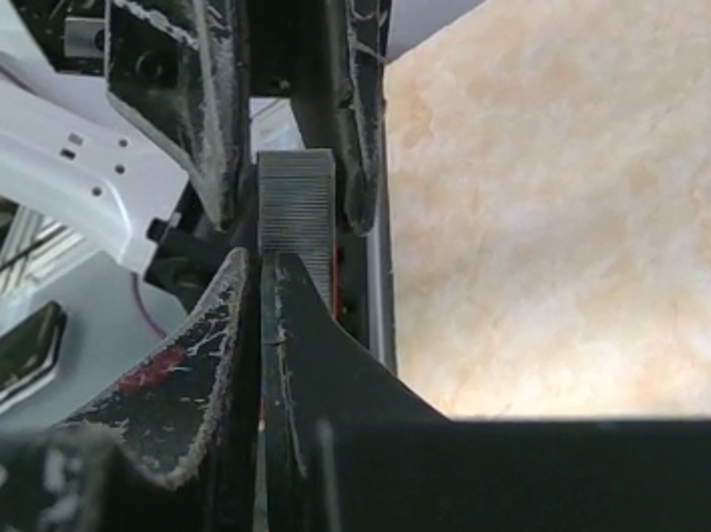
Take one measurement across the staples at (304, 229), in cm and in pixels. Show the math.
Actual size ≈ 1.3 cm
Opposite edges: (259, 231), (335, 229)
Size in the image = √((335 - 259)² + (231 - 229)²) = 76 px
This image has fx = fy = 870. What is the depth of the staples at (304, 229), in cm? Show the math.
Distance = focal length × actual size / size in the image = 870 × 1.3 / 76 = 14.9 cm
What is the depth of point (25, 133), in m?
0.482
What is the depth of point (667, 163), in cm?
47.1
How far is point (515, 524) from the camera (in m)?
0.031
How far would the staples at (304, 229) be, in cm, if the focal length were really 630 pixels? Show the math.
Distance = focal length × actual size / size in the image = 630 × 1.3 / 76 = 10.8 cm
